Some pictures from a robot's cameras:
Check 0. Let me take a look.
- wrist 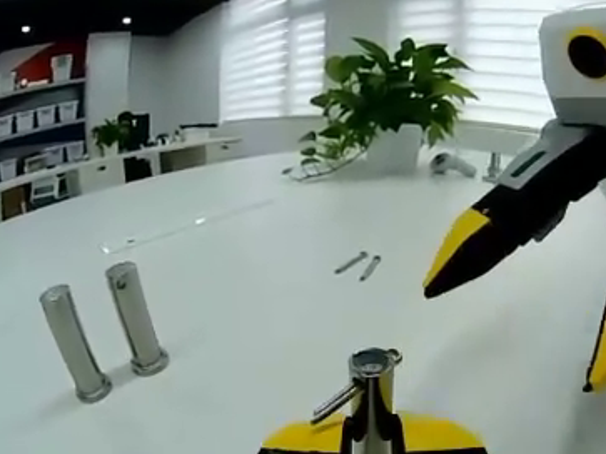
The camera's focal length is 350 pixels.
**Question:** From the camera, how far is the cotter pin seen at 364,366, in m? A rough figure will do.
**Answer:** 0.10 m

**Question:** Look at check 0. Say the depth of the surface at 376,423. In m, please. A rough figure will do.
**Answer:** 0.10 m

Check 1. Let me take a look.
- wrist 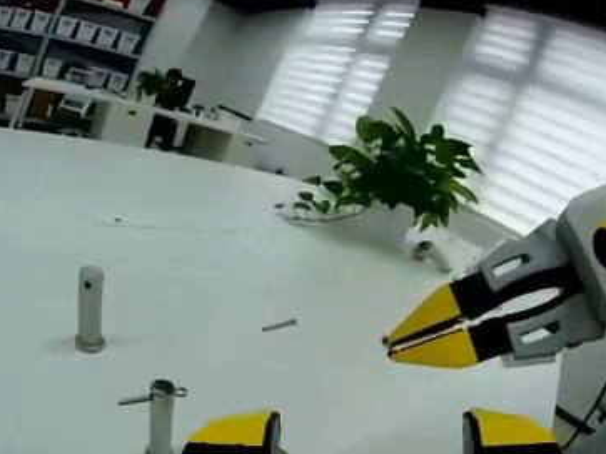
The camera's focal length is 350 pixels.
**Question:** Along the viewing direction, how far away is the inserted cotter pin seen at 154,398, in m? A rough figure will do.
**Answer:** 0.15 m

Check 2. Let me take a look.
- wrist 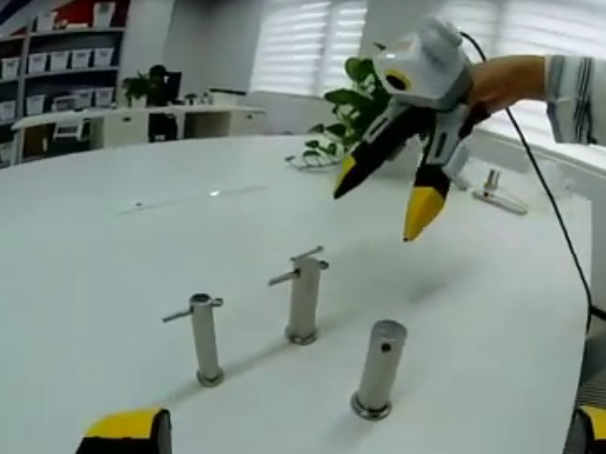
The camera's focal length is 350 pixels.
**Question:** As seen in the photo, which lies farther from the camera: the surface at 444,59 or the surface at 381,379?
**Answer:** the surface at 444,59

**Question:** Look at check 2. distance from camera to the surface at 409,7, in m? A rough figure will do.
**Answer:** 2.52 m

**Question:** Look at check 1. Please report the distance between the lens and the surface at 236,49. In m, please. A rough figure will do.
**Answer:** 5.07 m

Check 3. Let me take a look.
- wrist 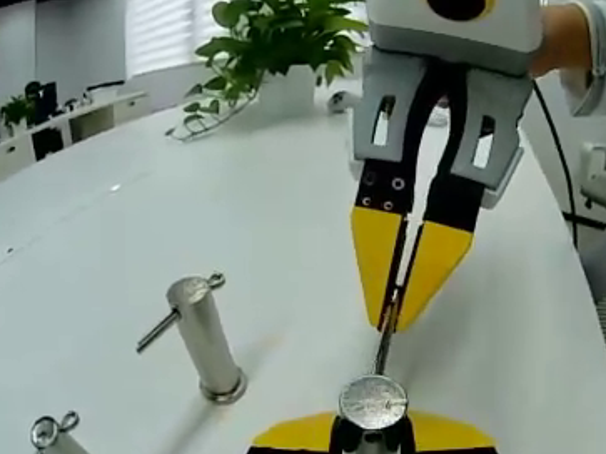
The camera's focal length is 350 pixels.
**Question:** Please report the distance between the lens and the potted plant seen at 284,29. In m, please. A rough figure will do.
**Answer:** 0.69 m

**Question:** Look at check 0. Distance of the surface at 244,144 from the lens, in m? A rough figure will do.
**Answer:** 3.97 m

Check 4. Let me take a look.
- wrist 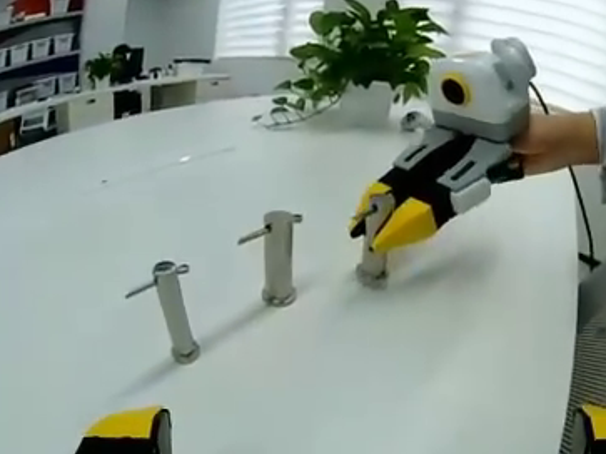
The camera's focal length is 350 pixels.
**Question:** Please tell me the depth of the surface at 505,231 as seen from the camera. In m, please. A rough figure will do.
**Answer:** 0.39 m

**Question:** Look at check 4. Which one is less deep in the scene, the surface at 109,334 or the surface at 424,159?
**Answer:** the surface at 109,334

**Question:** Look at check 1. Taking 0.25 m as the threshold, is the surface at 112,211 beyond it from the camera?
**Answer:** yep

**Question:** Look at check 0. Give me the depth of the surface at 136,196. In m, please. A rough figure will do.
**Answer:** 0.73 m

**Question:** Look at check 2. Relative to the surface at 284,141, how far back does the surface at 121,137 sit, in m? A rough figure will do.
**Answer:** 1.30 m

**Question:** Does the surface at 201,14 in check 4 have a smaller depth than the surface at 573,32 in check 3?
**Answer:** nope

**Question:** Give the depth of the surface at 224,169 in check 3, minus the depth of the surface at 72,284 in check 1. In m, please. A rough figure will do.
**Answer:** 0.20 m

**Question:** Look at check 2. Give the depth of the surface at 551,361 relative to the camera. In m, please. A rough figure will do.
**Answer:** 0.25 m

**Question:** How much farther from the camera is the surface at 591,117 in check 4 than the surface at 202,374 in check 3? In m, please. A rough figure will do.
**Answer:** 0.06 m

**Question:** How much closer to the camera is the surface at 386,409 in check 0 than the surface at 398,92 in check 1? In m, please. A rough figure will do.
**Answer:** 2.83 m

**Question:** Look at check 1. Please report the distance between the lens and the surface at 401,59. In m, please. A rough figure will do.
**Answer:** 2.95 m

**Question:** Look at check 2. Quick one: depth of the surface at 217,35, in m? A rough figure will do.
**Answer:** 4.76 m

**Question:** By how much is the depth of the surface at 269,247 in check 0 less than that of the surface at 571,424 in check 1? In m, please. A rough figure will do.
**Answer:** 1.18 m

